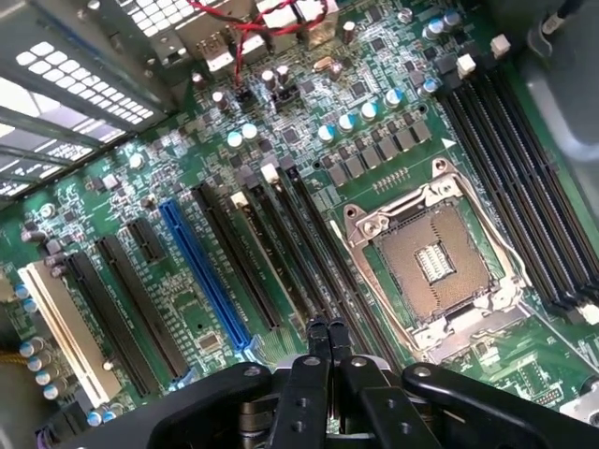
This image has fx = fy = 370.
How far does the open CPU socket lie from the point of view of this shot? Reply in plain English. The depth is 0.208 m.
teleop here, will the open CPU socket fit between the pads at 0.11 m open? yes
